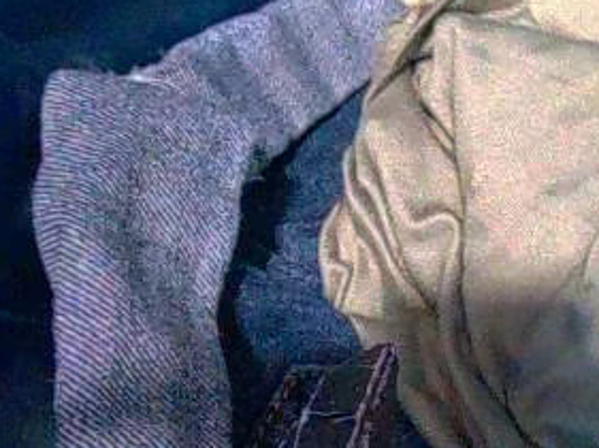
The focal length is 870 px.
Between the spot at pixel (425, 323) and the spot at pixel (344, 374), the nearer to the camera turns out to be the spot at pixel (344, 374).
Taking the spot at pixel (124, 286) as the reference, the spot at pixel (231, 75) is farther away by 2.0 inches.
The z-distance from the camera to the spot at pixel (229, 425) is 7.1 inches.
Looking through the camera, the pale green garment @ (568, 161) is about 7.6 inches away.
